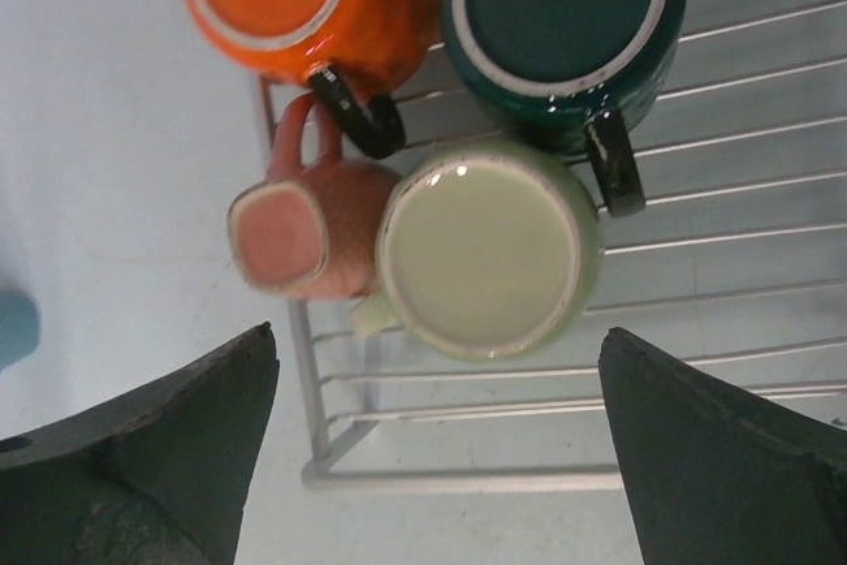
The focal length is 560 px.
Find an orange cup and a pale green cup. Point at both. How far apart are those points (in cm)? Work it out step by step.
Orange cup: at (329, 26), depth ≈ 20.9 cm
Pale green cup: at (489, 232), depth ≈ 19.6 cm
Gap in the image plane ≈ 9.7 cm
Depth gap = 20.9 - 19.6 = 1.3 cm
Distance = sqrt(gap in the image plane^2 + depth gap^2) = sqrt(9.7^2 + 1.3^2) = 9.8 cm
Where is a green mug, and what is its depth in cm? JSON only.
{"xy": [558, 30], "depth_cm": 18.5}
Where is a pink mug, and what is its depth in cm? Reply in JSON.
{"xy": [306, 215], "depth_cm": 21.3}
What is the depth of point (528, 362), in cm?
33.4
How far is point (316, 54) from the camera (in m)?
0.215
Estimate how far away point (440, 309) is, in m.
0.204
